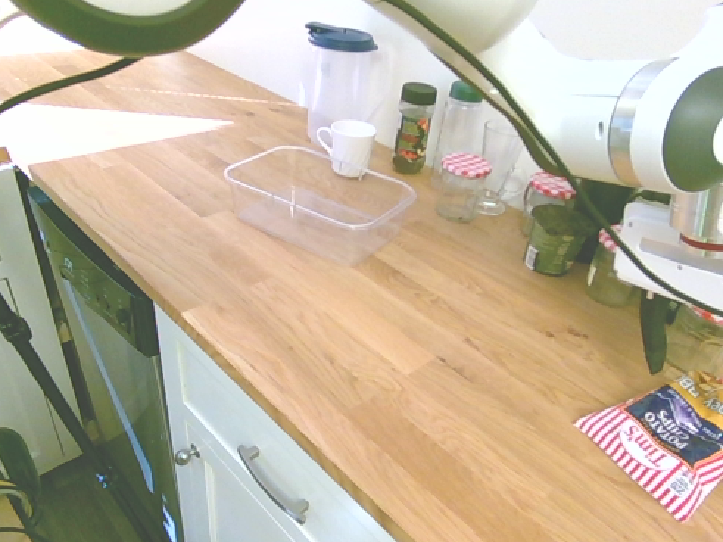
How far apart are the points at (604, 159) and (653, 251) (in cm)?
16.8
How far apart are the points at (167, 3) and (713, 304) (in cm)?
51.6
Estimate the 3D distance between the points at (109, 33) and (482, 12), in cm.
18.8
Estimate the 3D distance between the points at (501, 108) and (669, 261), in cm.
23.0
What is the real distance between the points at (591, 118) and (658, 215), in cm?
16.9
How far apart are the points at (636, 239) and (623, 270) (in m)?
0.04
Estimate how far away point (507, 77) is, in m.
0.43
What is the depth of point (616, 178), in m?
0.45
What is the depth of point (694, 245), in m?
0.50
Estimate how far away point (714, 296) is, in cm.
51.3
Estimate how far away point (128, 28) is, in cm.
19.8
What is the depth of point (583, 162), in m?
0.47
